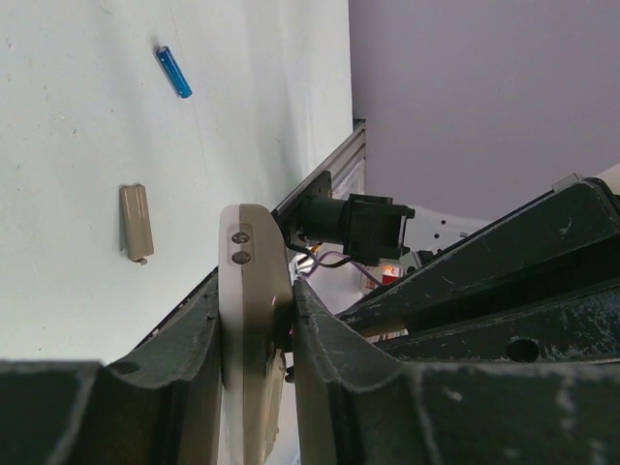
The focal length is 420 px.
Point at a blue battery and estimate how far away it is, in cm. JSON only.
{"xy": [165, 55], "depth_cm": 32.3}
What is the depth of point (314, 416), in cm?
8.2
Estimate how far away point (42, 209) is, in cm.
25.8
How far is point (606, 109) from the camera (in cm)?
61.3
